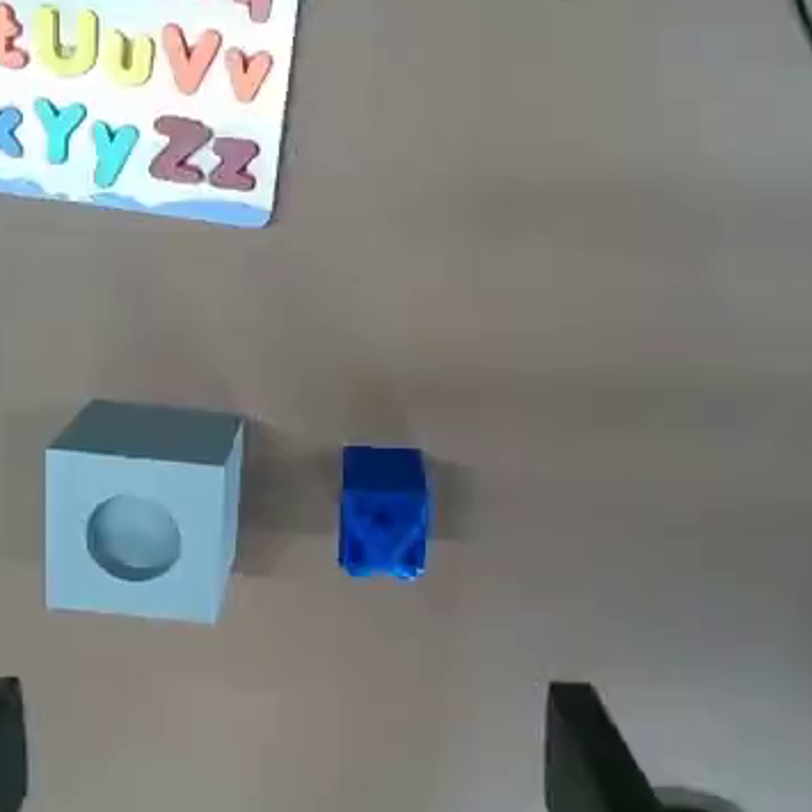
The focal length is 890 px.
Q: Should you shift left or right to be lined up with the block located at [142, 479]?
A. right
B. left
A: B
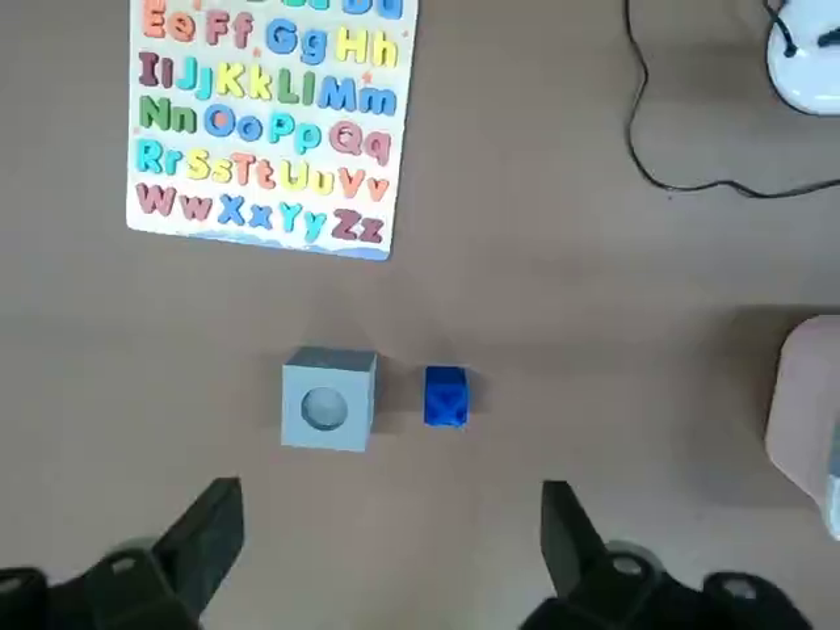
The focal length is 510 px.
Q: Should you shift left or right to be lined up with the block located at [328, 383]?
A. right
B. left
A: B
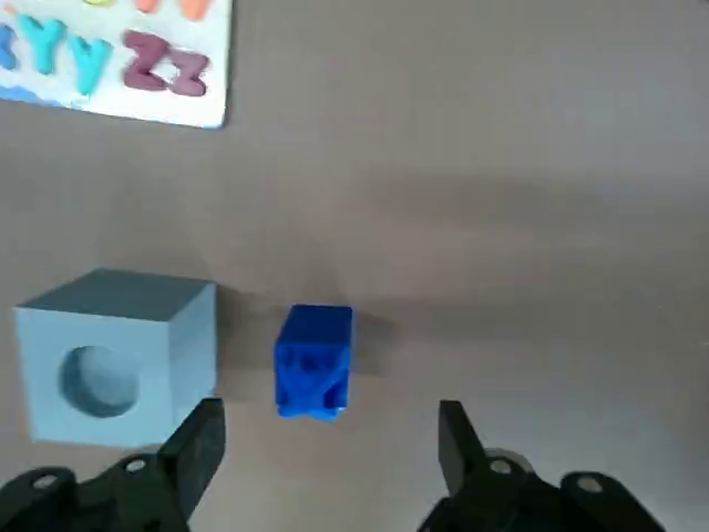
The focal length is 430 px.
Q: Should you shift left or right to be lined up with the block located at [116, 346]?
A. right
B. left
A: B
